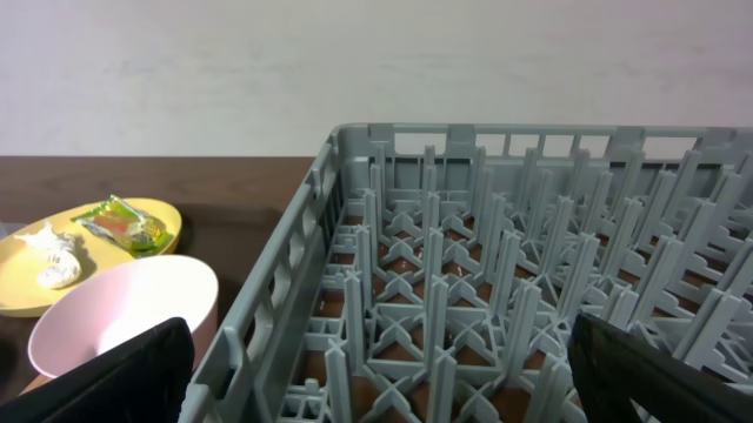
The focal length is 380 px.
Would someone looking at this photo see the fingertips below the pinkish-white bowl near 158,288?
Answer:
yes
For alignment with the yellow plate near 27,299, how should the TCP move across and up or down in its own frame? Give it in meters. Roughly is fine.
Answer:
left 0.32 m, then down 0.15 m
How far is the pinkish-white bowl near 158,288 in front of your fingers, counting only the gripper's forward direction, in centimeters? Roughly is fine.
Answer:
19 cm
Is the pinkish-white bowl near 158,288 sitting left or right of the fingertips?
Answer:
left
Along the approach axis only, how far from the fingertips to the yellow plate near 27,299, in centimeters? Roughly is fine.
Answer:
21 cm
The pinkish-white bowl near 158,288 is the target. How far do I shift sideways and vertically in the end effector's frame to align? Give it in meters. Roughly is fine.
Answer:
left 0.18 m, then down 0.12 m
